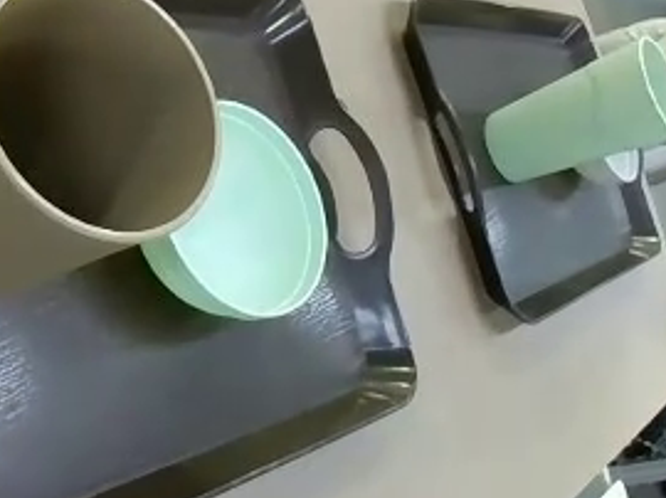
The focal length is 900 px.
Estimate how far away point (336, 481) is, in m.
0.526
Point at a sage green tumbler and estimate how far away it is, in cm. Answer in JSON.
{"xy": [622, 104], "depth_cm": 67.5}
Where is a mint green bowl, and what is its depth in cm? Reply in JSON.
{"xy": [250, 257], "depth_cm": 44.5}
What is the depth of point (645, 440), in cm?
256.1
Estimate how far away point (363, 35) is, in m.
0.673
